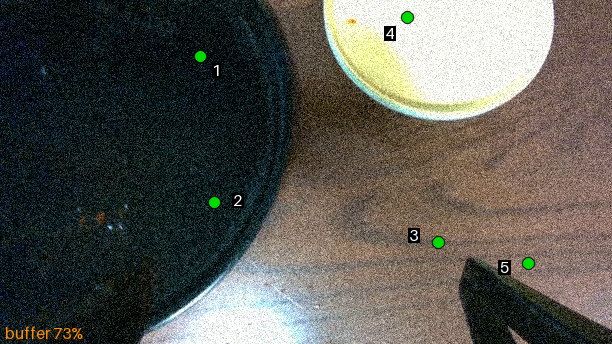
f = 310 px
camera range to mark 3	250 millimeters
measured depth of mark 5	248 millimeters
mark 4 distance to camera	273 millimeters
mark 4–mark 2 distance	231 millimeters
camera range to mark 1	271 millimeters
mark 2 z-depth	251 millimeters
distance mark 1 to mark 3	255 millimeters
